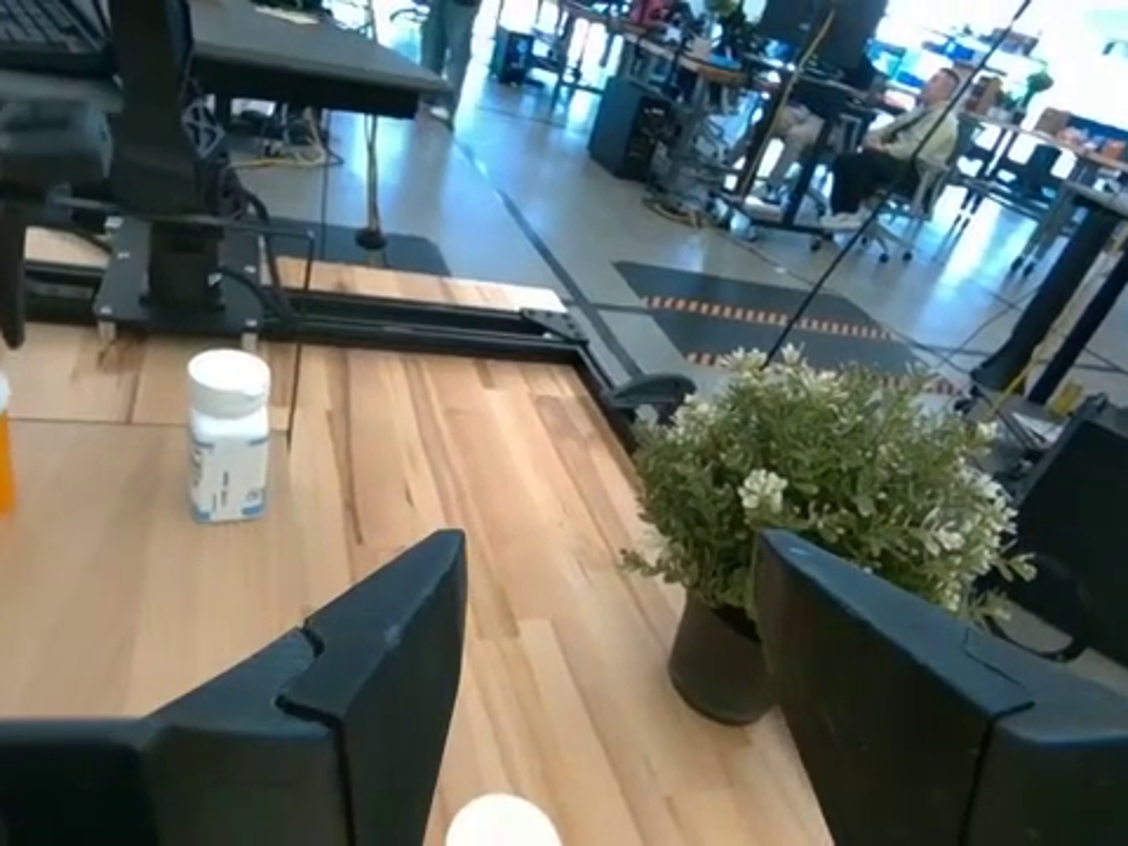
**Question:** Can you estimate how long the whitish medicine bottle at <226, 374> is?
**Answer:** ~9.1 cm

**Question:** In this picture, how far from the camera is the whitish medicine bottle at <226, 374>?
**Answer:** ~38.6 cm

